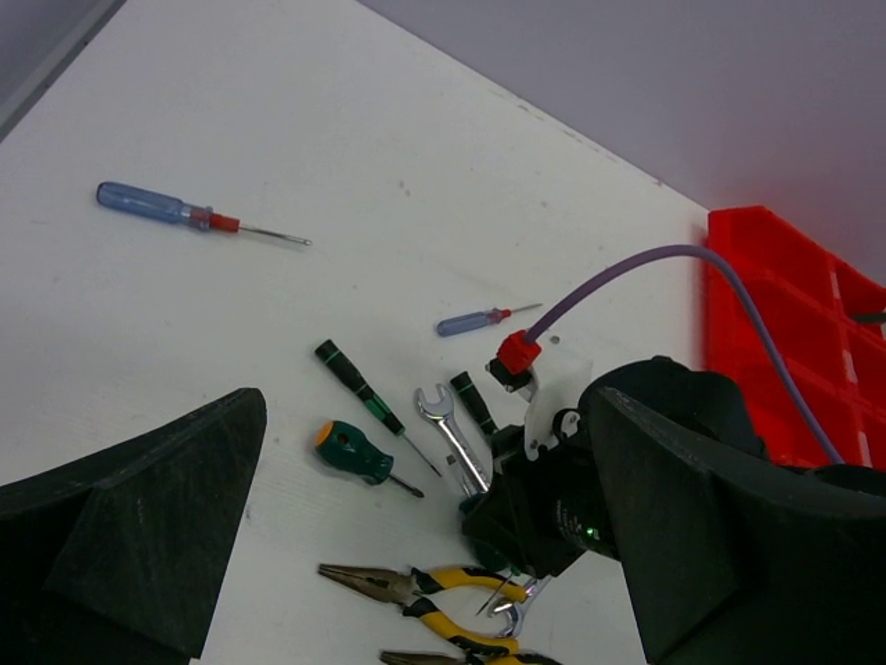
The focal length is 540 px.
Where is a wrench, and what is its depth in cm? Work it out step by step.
Pixel: (438, 414)
Edges: (435, 403), (475, 492)
Size in the image = sqrt((475 - 435)**2 + (492 - 403)**2) = 98 px
True size ~ 8.2 cm
Depth = focal length * true size / size in the image = 540 * 8.2 / 98 = 45.2 cm
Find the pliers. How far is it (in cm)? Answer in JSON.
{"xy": [410, 589], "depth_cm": 39.8}
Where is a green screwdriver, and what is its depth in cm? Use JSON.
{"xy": [346, 449], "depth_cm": 39.4}
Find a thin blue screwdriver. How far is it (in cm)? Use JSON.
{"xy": [478, 319], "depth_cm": 52.1}
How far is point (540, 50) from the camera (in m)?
0.650
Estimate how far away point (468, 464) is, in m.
0.465
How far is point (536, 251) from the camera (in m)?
0.607
